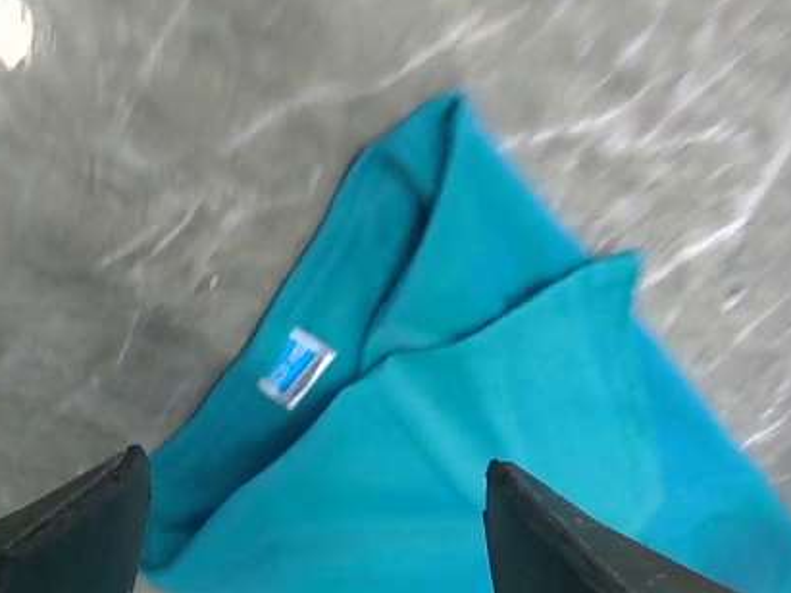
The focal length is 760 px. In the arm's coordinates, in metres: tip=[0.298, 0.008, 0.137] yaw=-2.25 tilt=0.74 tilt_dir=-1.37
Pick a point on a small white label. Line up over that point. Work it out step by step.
Small white label: pixel (303, 360)
Going straight down, the gripper lands at: (140, 326)
Gap right in the image ≈ 0.058 m
Gap up in the image ≈ -0.019 m
Image right, in the arm's axes = (cos(yaw), sin(yaw)) = (cos(-2.25), sin(-2.25)) = (-0.628, -0.778)
Image up, in the arm's axes = (-sin(yaw), cos(yaw)) = (0.778, -0.628)
Move = gap right * image right + gap up * image up = 0.058 * (-0.628, -0.778) + (-0.019) * (0.778, -0.628) = (-0.051, -0.033) m
New position = tip + move = (0.298, 0.008) + (-0.051, -0.033) = (0.247, -0.025) m
Length of the move = sqrt((-0.051)^2 + (-0.033)^2) = 0.061 m
Already lined up (within 0.02 m)? 0.061 >= 0.02, so no
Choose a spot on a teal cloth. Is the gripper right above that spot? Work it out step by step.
Teal cloth: pixel (487, 341)
Going straight down, the gripper lands at: (140, 326)
Gap right in the image ≈ 0.136 m
Gap up in the image ≈ -0.019 m
Image right, in the arm's axes = (cos(yaw), sin(yaw)) = (cos(-2.25), sin(-2.25)) = (-0.628, -0.778)
Image up, in the arm's axes = (-sin(yaw), cos(yaw)) = (0.778, -0.628)
Move = gap right * image right + gap up * image up = 0.136 * (-0.628, -0.778) + (-0.019) * (0.778, -0.628) = (-0.100, -0.094) m
New position = tip + move = (0.298, 0.008) + (-0.100, -0.094) = (0.198, -0.086) m
Length of the move = sqrt((-0.100)^2 + (-0.094)^2) = 0.137 m
Lined up (within 0.02 m)? 0.137 >= 0.02, so no
